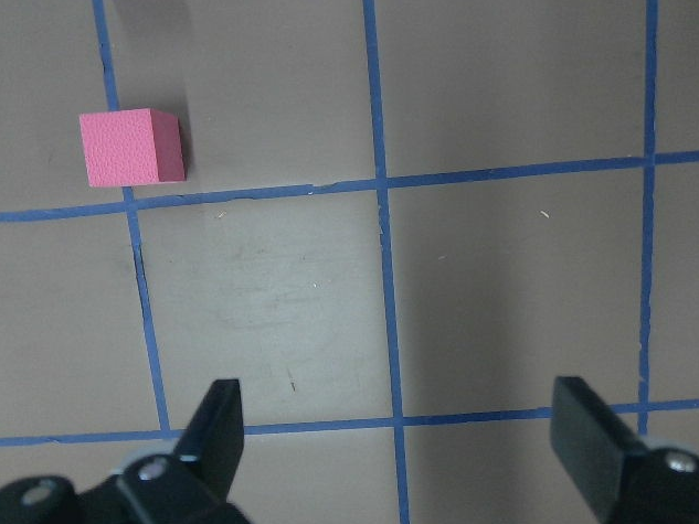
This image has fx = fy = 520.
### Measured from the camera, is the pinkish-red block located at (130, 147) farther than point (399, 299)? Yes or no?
no

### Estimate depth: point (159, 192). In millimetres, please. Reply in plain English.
From the viewpoint of this photo, point (159, 192) is 491 mm away.

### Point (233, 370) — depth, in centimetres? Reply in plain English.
In this image, the depth of point (233, 370) is roughly 52.1 cm.

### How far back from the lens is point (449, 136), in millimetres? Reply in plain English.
The z-distance from the camera to point (449, 136) is 463 mm.

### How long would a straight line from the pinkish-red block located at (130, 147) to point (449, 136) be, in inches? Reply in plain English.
Between the pinkish-red block located at (130, 147) and point (449, 136), the distance is 10.8 in.

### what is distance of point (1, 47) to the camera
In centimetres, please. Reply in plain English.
Point (1, 47) sits 47.6 cm from the camera.

